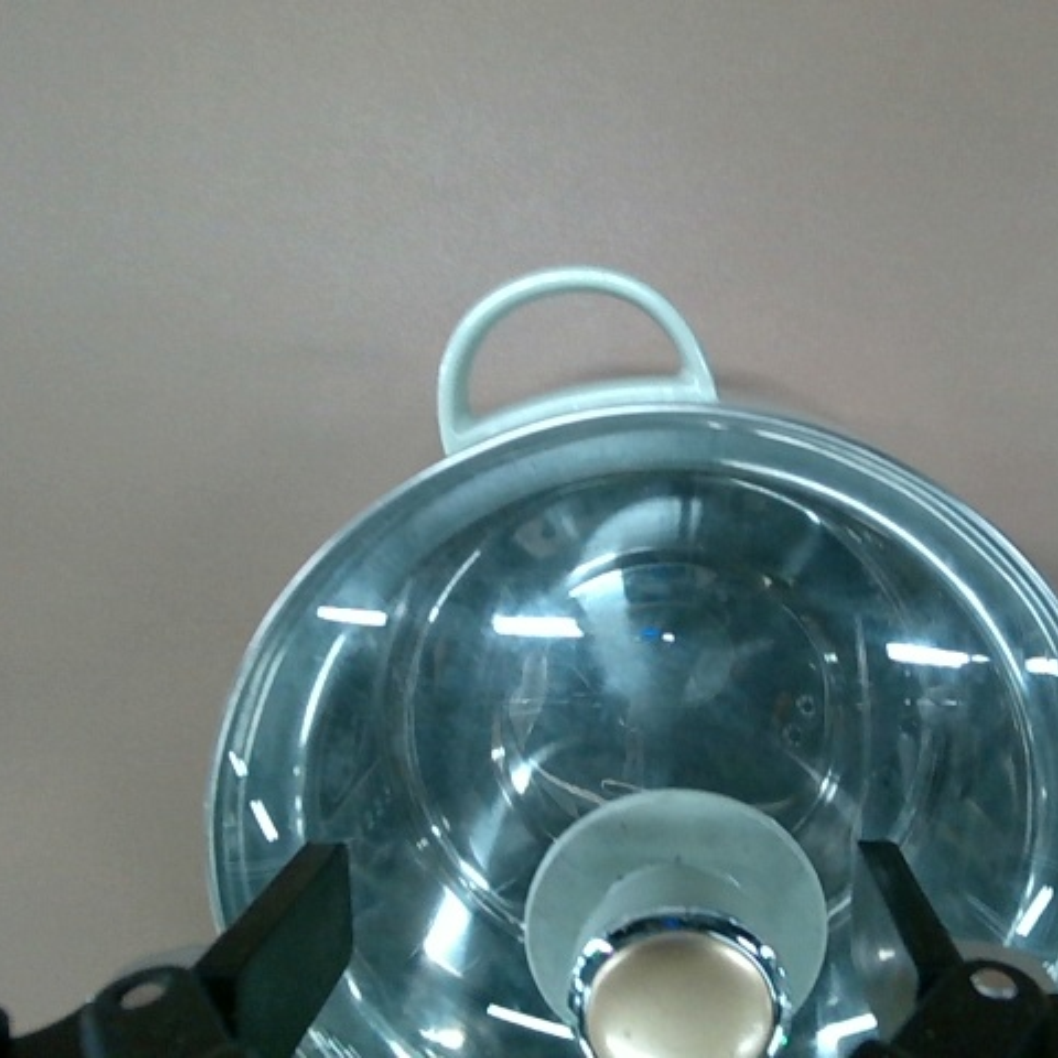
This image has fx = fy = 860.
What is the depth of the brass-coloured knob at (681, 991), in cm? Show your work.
True size: about 3.7 cm
Edges: (585, 991), (772, 991)
Size in the image = 772 - 585 = 187 px
Depth = focal length * true size / size in the image = 860 * 3.7 / 187 = 17.0 cm
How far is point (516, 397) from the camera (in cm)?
33.7
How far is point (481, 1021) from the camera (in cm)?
26.0
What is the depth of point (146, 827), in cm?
36.7
